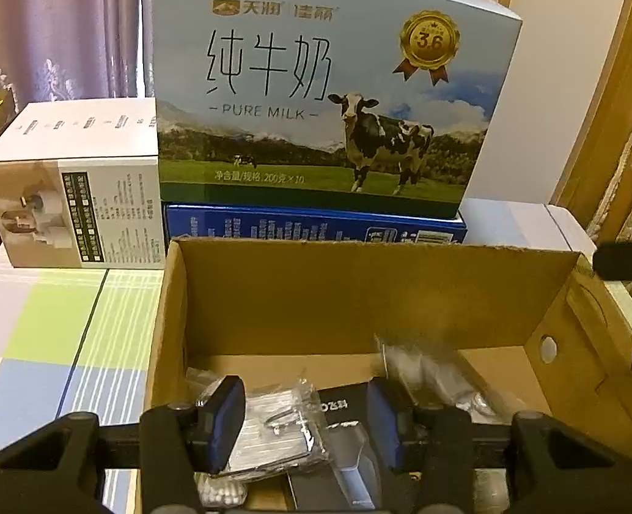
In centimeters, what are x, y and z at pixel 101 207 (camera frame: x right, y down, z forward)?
(-19.6, -4.7, 38.3)

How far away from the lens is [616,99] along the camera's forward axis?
537 millimetres

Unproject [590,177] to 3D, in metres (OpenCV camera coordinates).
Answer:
(0.437, -0.130, 0.625)

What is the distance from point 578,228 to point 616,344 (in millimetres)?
387

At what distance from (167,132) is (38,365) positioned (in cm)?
23.0

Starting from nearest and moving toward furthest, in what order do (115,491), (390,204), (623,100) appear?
(115,491) → (390,204) → (623,100)

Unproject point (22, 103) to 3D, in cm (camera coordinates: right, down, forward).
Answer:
(-98.0, -52.7, 124.2)

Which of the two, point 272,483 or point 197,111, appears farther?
point 197,111

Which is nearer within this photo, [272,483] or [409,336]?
[272,483]

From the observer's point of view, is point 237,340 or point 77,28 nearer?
point 237,340

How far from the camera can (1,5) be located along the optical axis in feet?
3.31

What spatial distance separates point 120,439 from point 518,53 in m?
0.90

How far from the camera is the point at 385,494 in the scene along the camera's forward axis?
0.854 feet

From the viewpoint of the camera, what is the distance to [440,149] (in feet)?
1.21

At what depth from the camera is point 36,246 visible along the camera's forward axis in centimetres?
39.9

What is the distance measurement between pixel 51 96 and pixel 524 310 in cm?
148.9

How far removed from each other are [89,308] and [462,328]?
349mm

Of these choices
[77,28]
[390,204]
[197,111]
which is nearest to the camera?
[197,111]

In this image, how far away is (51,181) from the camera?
0.36 metres

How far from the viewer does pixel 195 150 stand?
1.155ft

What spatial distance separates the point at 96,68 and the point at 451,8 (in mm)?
1296

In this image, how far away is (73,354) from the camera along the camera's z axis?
35.5 centimetres

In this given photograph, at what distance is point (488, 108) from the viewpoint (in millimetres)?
343
